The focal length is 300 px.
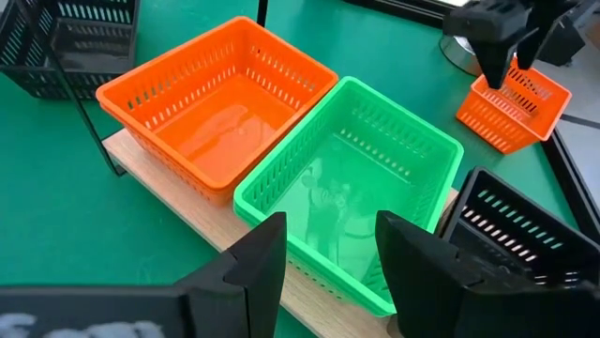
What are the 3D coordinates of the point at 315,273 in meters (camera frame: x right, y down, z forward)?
(0.009, 0.060, 0.180)

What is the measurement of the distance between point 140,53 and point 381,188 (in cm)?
32.1

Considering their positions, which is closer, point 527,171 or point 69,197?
point 69,197

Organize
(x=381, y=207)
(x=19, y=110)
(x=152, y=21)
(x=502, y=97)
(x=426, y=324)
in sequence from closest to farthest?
(x=426, y=324)
(x=381, y=207)
(x=19, y=110)
(x=152, y=21)
(x=502, y=97)

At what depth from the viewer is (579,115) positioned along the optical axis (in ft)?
6.656

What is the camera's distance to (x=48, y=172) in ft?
0.876

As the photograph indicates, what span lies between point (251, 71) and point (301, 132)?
0.373ft

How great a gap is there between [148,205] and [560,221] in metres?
0.331

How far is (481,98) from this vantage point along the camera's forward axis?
38.7 cm

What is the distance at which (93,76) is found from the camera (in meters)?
0.276

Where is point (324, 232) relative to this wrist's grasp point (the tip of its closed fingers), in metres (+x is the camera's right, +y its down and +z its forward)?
(0.008, 0.028, 0.126)

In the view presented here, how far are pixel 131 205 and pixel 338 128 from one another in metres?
0.197

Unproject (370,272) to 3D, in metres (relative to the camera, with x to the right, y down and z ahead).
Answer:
(0.050, 0.072, 0.219)

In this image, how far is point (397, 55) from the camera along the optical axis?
0.486 meters

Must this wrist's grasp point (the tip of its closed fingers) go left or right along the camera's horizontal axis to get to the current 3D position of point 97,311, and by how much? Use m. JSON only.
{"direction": "left", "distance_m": 0.035}

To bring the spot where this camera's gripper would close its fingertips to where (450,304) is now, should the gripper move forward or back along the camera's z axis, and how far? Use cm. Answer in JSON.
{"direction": "back", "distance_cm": 4.6}

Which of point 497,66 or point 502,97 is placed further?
point 502,97

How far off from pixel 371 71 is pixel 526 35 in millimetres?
204

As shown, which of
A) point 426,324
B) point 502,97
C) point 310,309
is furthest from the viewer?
point 502,97

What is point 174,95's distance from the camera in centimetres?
24.0

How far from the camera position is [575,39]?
85.47 inches

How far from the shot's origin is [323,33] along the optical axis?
47.5 cm

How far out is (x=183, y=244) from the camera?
26.1 cm

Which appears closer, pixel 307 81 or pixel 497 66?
pixel 307 81

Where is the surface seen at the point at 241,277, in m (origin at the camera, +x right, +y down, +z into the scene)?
(-0.012, 0.021, 0.061)

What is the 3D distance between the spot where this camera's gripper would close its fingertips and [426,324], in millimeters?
45

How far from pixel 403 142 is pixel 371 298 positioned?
5.63 inches
